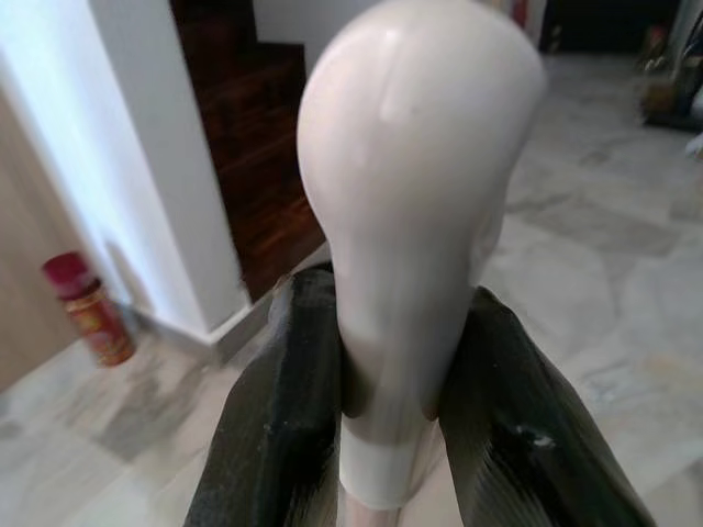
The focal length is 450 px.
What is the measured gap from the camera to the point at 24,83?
36.92 inches

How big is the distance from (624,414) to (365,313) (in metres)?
1.112

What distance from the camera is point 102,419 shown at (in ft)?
3.454

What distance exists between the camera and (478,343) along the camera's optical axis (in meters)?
0.070

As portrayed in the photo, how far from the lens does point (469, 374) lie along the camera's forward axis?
0.067 metres

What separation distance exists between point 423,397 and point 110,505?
1060 millimetres

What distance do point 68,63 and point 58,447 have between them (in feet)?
2.672

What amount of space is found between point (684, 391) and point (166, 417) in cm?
117.9

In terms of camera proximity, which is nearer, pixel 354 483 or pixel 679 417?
pixel 354 483

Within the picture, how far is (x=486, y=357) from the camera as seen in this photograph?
6.7cm

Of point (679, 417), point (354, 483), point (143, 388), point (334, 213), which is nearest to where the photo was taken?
point (334, 213)

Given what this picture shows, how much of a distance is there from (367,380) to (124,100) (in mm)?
901

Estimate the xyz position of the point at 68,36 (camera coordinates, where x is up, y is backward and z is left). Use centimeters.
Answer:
(39.8, -79.5, 50.7)

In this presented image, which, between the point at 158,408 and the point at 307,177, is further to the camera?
the point at 158,408

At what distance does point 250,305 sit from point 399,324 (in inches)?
46.64

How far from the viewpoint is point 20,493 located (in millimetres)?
923

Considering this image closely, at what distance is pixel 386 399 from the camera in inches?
3.02

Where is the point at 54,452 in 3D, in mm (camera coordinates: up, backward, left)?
(-426, -990, 664)

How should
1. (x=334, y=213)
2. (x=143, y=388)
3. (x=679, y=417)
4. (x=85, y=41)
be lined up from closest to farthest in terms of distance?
(x=334, y=213) < (x=85, y=41) < (x=679, y=417) < (x=143, y=388)

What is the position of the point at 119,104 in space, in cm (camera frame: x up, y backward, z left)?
(28.6, -81.9, 43.0)

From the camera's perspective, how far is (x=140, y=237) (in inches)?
40.27

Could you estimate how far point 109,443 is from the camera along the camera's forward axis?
1001 mm

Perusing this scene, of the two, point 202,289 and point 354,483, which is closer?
point 354,483
